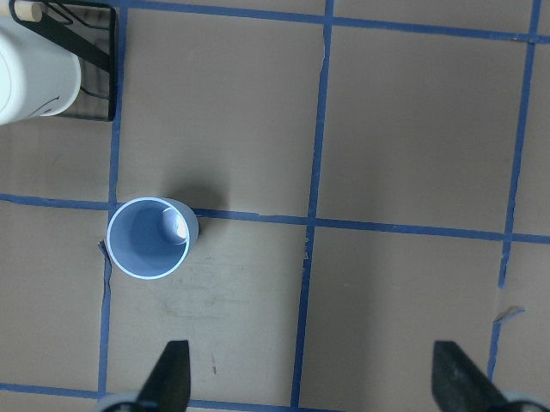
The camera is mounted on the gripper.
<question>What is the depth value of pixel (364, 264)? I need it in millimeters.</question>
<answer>The depth is 490 mm.</answer>
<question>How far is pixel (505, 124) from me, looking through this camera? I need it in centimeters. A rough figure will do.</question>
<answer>48 cm from the camera.</answer>
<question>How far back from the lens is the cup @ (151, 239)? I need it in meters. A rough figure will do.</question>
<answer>Roughly 0.47 m from the viewpoint.</answer>
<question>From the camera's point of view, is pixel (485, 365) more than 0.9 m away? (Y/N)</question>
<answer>N</answer>
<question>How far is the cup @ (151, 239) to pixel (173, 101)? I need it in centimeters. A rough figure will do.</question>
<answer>17 cm</answer>
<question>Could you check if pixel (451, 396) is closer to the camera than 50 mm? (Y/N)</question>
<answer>N</answer>
